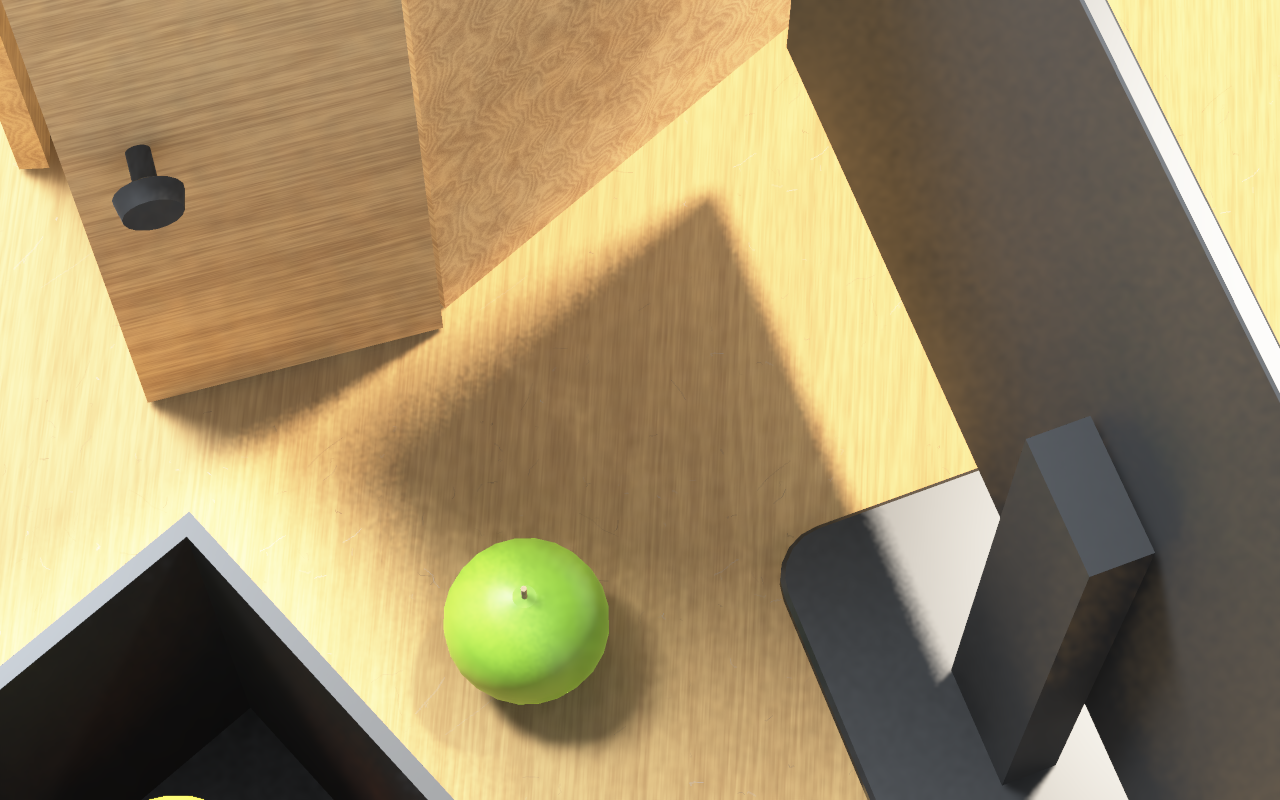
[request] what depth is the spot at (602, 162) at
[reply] 1.45 m
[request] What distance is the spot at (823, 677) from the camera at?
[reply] 1.36 m
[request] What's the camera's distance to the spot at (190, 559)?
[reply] 1.18 m
